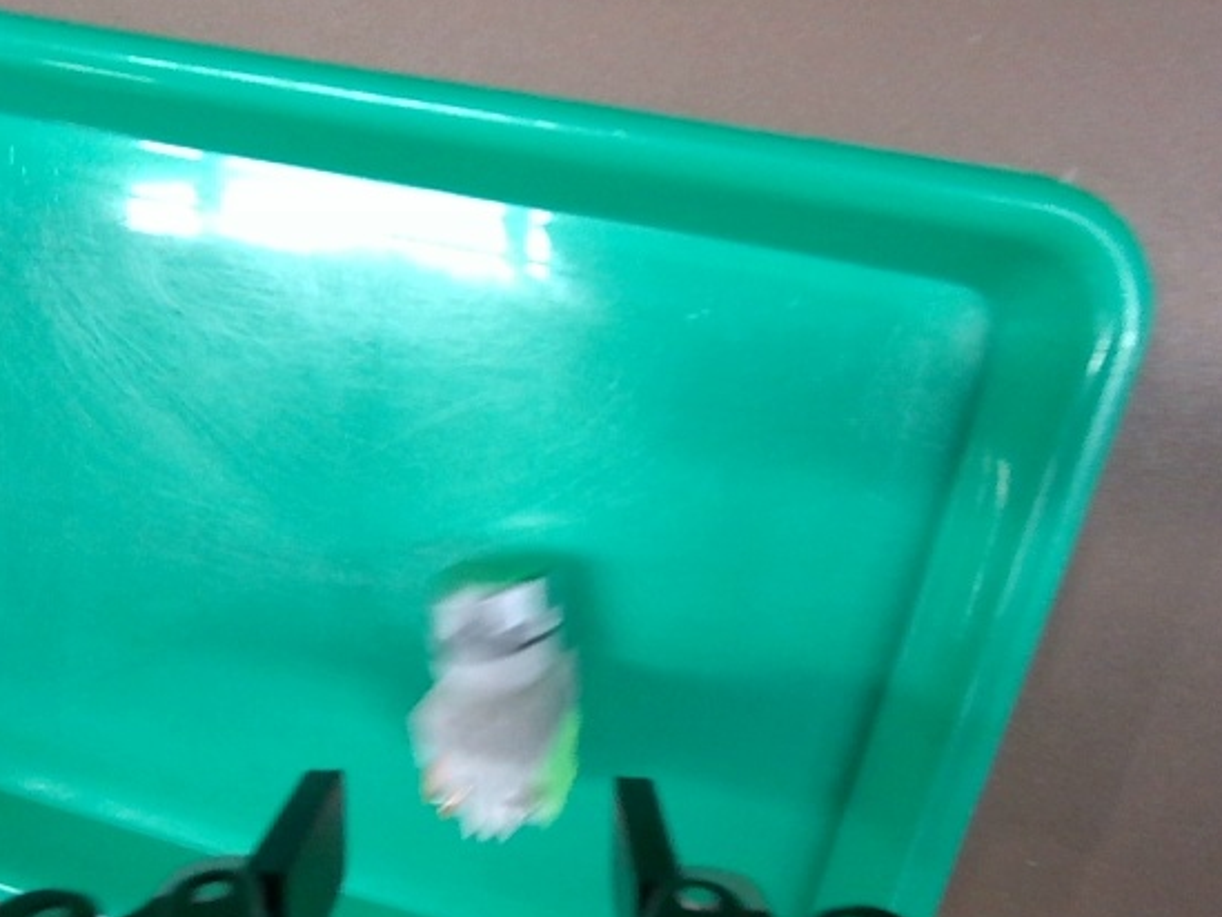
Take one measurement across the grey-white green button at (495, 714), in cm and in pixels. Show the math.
Actual span ~ 6.6 cm
Endpoints: (495, 582), (495, 837)
Apparent span = 837 - 582 = 255 px
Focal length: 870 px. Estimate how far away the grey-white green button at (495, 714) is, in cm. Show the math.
Depth = focal length * actual span / apparent span = 870 * 6.6 / 255 = 22.5 cm
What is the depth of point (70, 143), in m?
0.228
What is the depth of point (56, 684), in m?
0.274
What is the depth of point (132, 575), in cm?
25.9
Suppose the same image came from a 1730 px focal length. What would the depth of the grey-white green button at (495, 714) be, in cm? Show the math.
Depth = focal length * actual span / apparent span = 1730 * 6.6 / 255 = 44.8 cm
